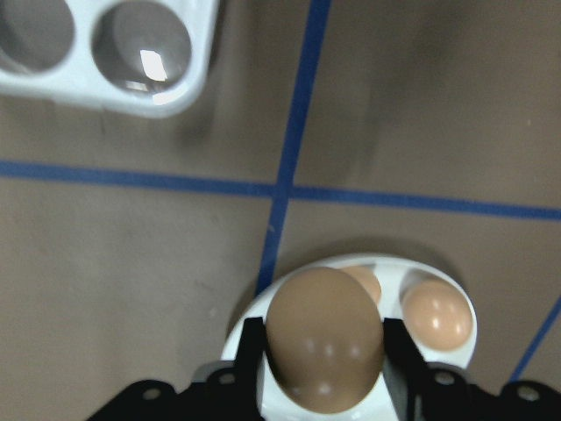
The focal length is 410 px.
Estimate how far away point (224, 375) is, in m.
0.112
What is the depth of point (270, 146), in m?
0.229
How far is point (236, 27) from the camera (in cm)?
20.1
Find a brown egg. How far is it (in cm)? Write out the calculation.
Position in the image: (324, 324)
Edge pixels: (269, 345), (382, 334)
Size in pixels = √((382 - 269)² + (345 - 334)²) = 114 px
Real size ≈ 3.7 cm
Depth = focal length × real size / size in pixels = 410 × 3.7 / 114 = 13.3 cm
